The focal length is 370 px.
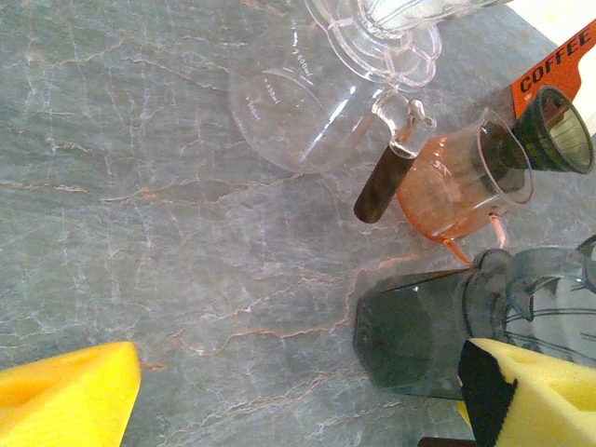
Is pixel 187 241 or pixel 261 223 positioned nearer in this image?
pixel 187 241

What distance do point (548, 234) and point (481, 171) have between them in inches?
10.92

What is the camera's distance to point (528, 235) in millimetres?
449

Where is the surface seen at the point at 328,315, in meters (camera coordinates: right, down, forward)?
(0.026, 0.067, 0.271)

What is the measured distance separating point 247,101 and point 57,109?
12.7 cm

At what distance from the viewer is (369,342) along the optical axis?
273 mm

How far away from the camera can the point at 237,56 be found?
300mm

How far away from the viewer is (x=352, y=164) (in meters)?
0.330

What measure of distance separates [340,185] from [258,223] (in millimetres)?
90

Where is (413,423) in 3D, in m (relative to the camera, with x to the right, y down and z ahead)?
(0.093, 0.154, 0.281)

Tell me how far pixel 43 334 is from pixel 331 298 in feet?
0.594

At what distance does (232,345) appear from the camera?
22.9cm

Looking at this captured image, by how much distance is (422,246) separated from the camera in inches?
13.59

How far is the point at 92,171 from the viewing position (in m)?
0.218

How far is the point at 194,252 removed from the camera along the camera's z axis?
0.234m

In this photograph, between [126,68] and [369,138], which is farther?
[369,138]

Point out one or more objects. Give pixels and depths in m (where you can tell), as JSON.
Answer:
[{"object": "coffee bag", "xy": [559, 65], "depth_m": 0.476}, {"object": "dripper", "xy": [551, 303]}, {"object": "carafe", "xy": [289, 102]}, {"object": "orange cup", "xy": [461, 182], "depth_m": 0.298}, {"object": "dark cup", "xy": [554, 130]}]

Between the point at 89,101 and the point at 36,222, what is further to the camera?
the point at 89,101
